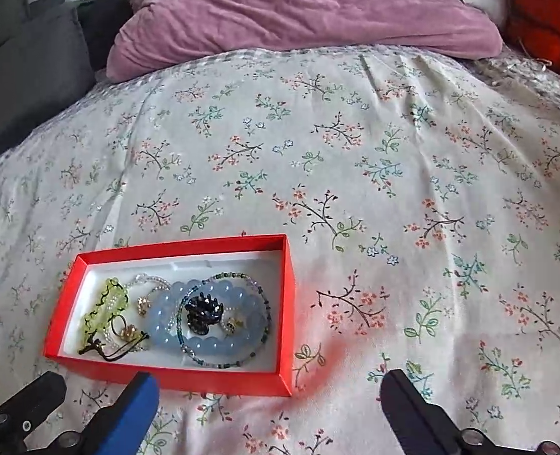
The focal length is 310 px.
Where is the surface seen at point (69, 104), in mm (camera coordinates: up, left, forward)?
(361, 541, 646)

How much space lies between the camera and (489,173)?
27.2 cm

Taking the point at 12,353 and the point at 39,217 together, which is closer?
the point at 12,353

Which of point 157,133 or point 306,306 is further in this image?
point 157,133

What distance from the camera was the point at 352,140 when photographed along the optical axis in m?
0.324

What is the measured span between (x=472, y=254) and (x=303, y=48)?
0.468 meters

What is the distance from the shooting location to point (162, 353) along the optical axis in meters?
0.175

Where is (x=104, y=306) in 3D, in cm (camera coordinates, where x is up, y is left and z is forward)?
(-5.6, 13.5, 20.7)

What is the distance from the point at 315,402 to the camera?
17.2cm

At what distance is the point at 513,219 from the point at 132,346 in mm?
340

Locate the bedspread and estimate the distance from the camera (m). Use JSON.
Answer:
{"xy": [421, 188], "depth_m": 0.272}

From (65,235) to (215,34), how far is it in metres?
0.444

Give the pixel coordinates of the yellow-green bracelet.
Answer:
(105, 306)

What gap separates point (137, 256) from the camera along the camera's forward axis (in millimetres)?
223

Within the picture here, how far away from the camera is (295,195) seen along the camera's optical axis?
0.937ft

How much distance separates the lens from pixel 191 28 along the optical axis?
0.501 metres

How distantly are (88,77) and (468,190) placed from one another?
88.2cm

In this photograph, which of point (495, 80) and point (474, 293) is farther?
point (495, 80)

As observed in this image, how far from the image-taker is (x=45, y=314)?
0.247 metres
